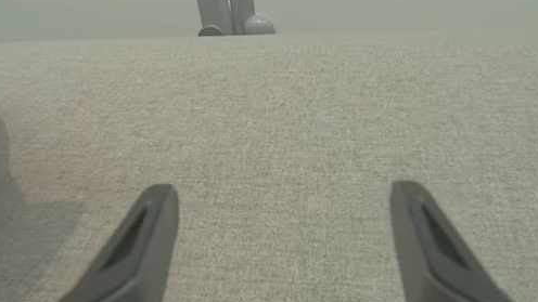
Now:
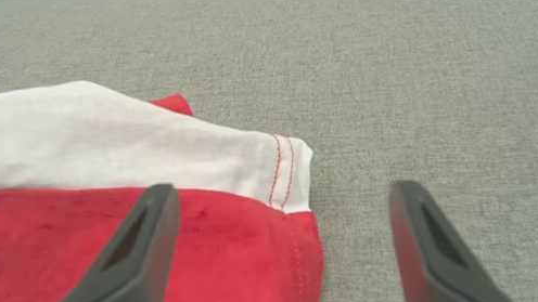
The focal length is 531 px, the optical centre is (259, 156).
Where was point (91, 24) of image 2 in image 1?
[77, 89]
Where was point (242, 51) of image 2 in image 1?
[246, 145]
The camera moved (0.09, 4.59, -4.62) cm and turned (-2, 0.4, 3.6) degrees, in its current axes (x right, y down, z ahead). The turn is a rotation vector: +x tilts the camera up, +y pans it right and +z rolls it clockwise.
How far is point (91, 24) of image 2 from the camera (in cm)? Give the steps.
Same point in image 1: (77, 89)
Lens distortion: small
Without the rotation = (77, 89) rotated by (2, -0.4, -3.6) degrees = (68, 82)
Shift in y = 82 - 24 = 58 px
Pixels from centre = 82 - 156 = -74 px
Depth = (focal length · move down - pixels from centre · move ahead) / shift = (531 · 4.59 - (-74) · (-4.62)) / 58 = (2437.29 - 341.88) / 58 = 2095.41 / 58 = 36.1 cm
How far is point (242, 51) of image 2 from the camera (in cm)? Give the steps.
Same point in image 1: (246, 145)
Lens distortion: small
Without the rotation = (246, 145) rotated by (2, -0.4, -3.6) degrees = (241, 127)
Shift in y = 127 - 51 = 76 px
Pixels from centre = 127 - 156 = -29 px
Depth = (focal length · move down - pixels from centre · move ahead) / shift = (531 · 4.59 - (-29) · (-4.62)) / 76 = (2437.29 - 133.98) / 76 = 2303.31 / 76 = 30.3 cm
